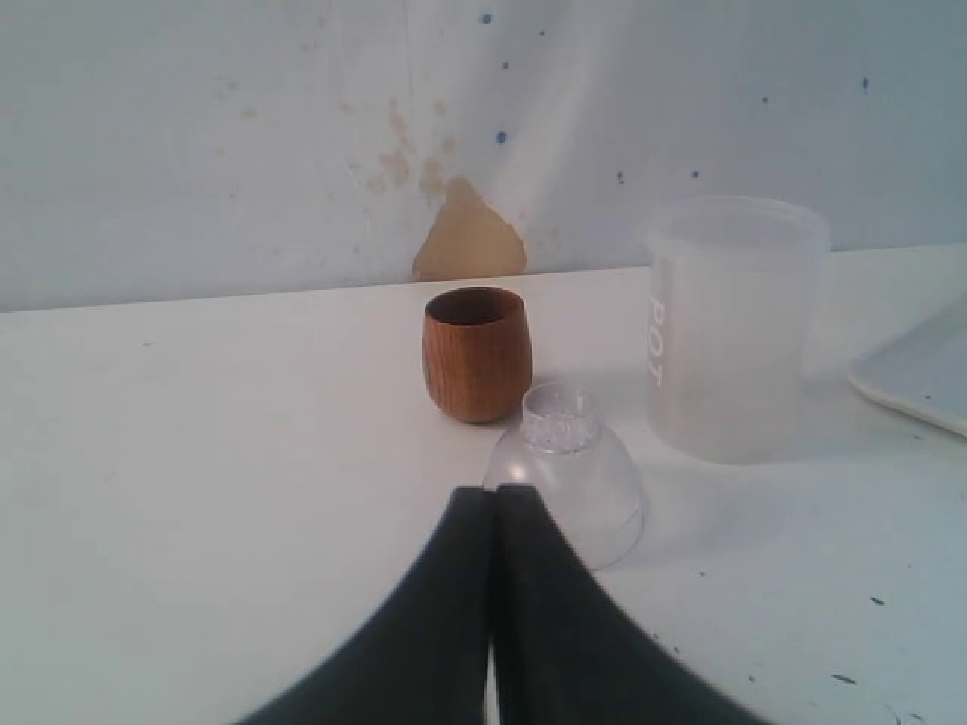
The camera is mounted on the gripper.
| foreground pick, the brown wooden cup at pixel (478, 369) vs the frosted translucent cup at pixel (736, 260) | frosted translucent cup |
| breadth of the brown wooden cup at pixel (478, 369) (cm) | 7.3 |
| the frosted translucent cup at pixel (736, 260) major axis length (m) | 0.163 |
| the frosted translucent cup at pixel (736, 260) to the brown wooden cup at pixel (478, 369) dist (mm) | 171 |
